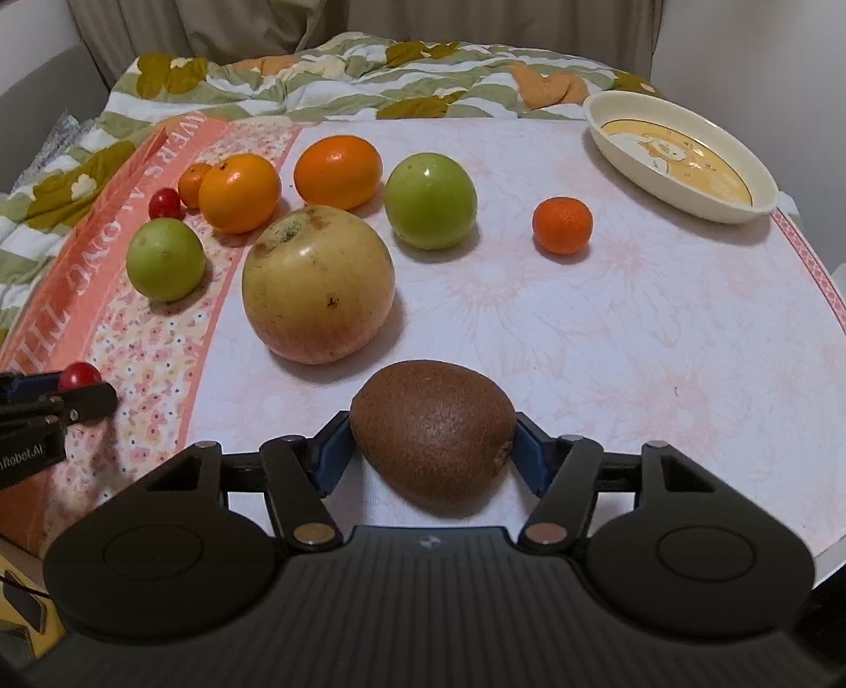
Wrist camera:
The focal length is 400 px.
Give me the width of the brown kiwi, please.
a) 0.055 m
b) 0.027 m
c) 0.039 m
a
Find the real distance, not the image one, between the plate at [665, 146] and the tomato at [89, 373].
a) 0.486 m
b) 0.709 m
a
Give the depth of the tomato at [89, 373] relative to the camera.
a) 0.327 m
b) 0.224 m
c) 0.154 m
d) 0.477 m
c
